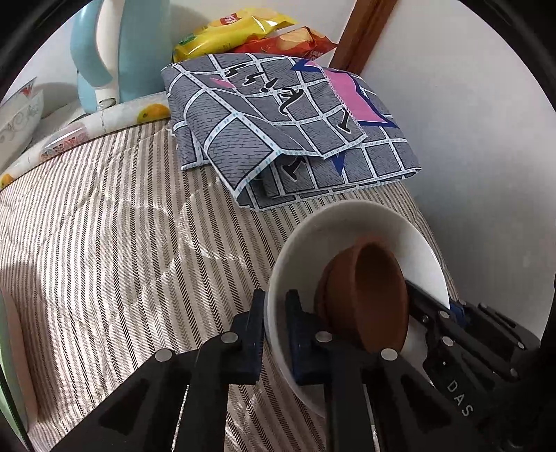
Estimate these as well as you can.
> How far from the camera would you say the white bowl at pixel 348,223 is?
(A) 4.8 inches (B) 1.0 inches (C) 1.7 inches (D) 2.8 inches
(A) 4.8 inches
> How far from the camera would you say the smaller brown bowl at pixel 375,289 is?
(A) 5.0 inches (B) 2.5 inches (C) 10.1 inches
(A) 5.0 inches
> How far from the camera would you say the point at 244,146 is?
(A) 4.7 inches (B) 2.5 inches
(A) 4.7 inches
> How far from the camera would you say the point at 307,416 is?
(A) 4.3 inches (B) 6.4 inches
(A) 4.3 inches
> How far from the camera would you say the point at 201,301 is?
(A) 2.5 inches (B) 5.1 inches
(B) 5.1 inches
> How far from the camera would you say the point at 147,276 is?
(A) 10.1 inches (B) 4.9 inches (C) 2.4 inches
(B) 4.9 inches
